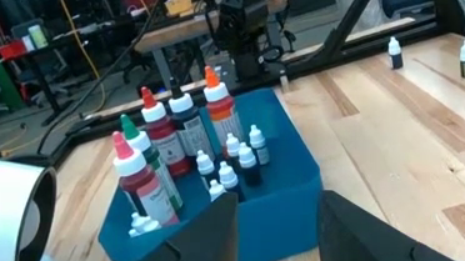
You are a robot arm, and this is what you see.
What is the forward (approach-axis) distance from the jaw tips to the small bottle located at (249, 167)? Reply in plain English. 310 mm ahead.
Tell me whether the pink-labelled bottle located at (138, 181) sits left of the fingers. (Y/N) Y
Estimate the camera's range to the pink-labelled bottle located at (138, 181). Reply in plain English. The pink-labelled bottle located at (138, 181) sits about 370 mm away.
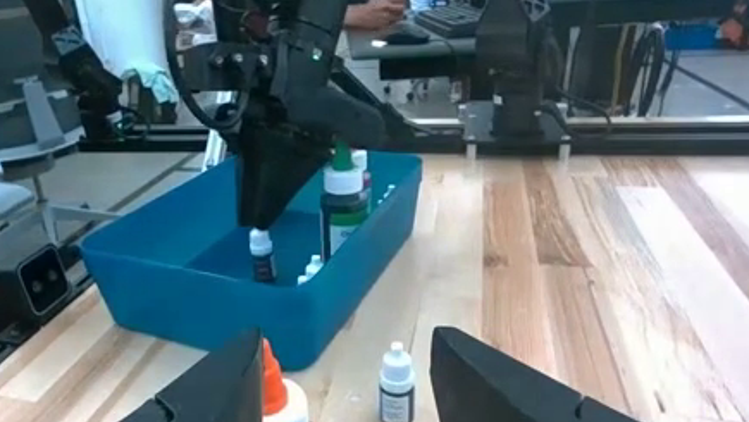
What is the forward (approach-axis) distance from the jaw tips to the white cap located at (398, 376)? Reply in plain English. 158 mm ahead.
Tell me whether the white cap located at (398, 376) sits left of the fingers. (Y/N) N
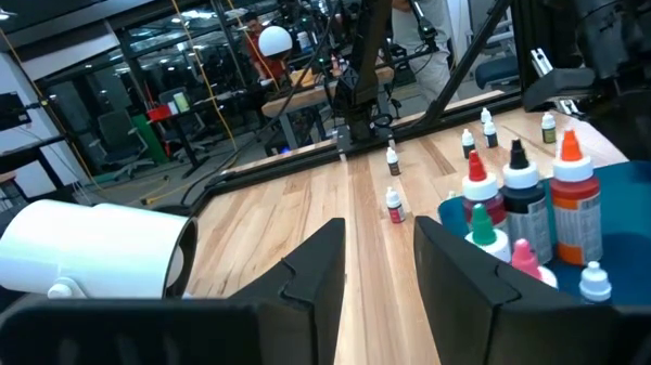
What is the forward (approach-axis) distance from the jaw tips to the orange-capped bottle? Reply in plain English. 152 mm ahead.
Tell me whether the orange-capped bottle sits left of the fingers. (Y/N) N
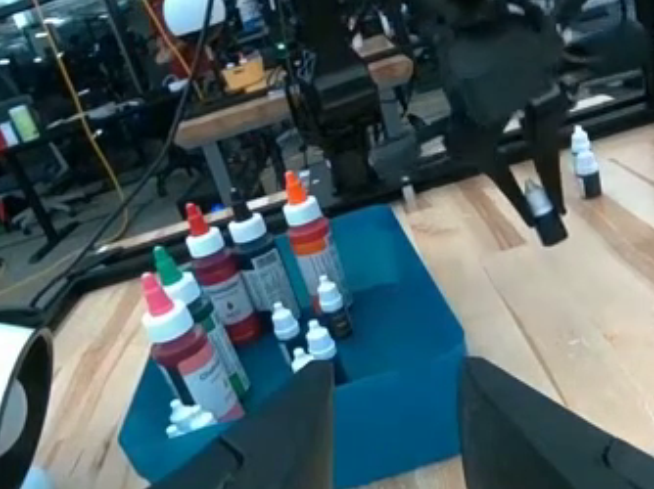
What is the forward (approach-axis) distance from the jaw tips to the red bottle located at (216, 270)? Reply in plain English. 355 mm ahead.
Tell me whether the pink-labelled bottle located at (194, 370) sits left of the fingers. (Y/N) Y
